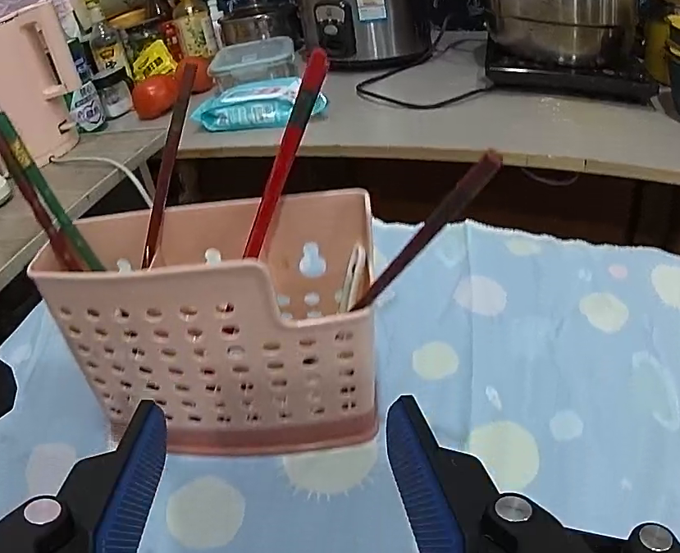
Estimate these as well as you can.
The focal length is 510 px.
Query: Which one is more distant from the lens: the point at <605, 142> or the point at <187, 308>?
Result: point at <605, 142>
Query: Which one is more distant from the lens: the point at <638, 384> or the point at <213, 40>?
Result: point at <213, 40>
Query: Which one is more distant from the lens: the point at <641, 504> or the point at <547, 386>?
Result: point at <547, 386>
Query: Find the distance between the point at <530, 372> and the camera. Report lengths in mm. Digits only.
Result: 343
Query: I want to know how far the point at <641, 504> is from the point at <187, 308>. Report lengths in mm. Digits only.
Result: 290
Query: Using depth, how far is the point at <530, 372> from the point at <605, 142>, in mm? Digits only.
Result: 386
